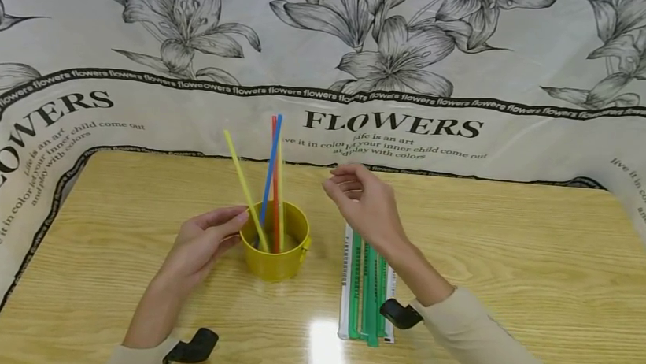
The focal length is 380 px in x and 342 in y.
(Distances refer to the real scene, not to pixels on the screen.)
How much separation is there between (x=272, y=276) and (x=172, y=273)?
194 mm

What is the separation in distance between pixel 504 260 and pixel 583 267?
0.129 m

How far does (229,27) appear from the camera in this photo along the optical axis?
1.532 feet

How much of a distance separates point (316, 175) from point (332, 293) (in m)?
0.240

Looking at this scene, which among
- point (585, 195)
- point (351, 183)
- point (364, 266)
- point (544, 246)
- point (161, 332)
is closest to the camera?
point (161, 332)

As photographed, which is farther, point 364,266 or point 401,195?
point 401,195

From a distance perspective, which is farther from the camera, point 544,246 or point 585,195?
point 585,195

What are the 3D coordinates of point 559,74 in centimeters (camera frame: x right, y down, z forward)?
(32.2, -16.4, 53.5)

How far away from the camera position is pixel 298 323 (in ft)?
1.808

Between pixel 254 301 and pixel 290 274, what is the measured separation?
0.228 ft

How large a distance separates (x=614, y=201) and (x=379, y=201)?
1.804ft

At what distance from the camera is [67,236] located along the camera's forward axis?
1.940 feet

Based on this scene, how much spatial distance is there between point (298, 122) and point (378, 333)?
1.211 feet

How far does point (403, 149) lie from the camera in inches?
27.23

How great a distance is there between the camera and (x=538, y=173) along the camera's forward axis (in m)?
0.745

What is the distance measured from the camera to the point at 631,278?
2.149 feet

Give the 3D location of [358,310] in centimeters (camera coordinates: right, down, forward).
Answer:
(5.1, 20.6, 56.9)

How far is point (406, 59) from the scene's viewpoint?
20.68 inches

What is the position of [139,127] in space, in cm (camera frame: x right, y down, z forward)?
(-32.7, -10.8, 65.0)

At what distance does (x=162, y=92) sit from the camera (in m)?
0.579

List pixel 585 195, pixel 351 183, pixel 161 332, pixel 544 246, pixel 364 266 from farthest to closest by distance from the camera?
1. pixel 585 195
2. pixel 544 246
3. pixel 364 266
4. pixel 351 183
5. pixel 161 332

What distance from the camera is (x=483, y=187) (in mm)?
743
